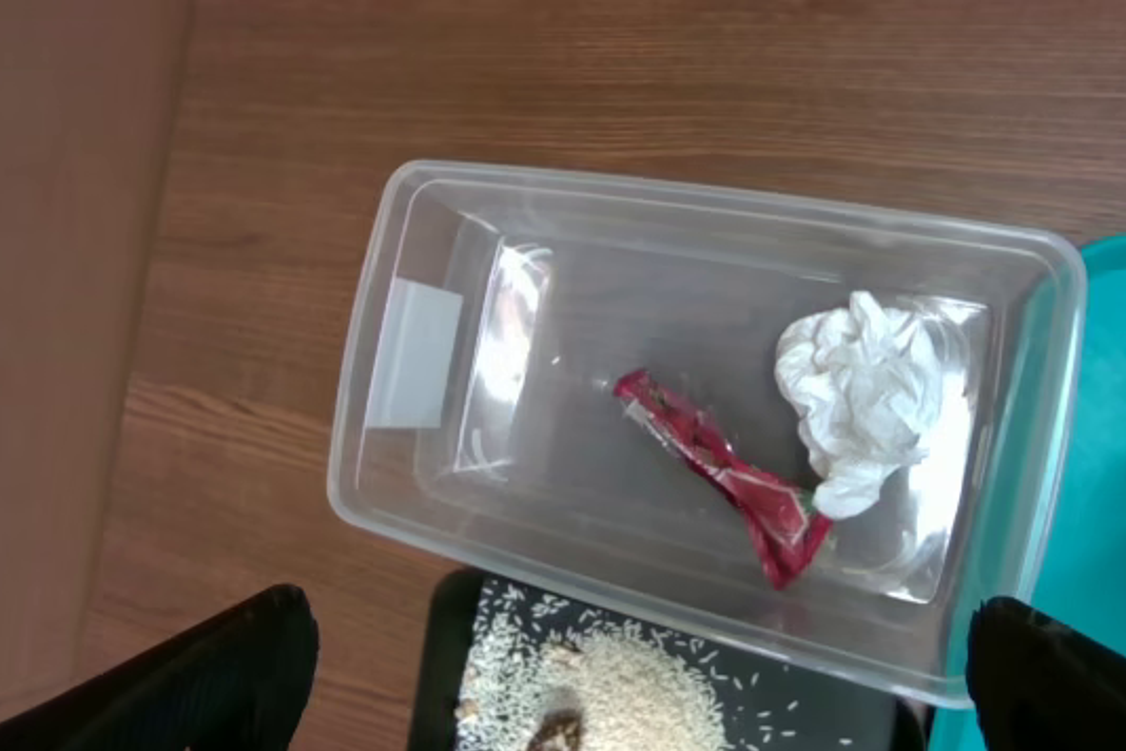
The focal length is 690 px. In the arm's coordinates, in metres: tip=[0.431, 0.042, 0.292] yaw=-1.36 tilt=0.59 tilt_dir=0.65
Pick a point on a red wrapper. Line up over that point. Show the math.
Red wrapper: pixel (785, 526)
Where the gripper would land: (785, 484)
Gap right in the image ≈ 0.000 m
Gap up in the image ≈ -0.021 m
Image right, in the arm's axes = (cos(yaw), sin(yaw)) = (cos(-1.36), sin(-1.36)) = (0.209, -0.978)
Image up, in the arm's axes = (-sin(yaw), cos(yaw)) = (0.978, 0.209)
Move = gap right × image right + gap up × image up = 0.000 × (0.209, -0.978) + (-0.021) × (0.978, 0.209) = (-0.021, -0.004) m
New position = tip + move = (0.431, 0.042) + (-0.021, -0.004) = (0.410, 0.038) m
Length of the move = √((-0.021)² + (-0.004)²) = 0.021 m
Already lined up (within 0.02 m)? 0.021 ≥ 0.02, so no
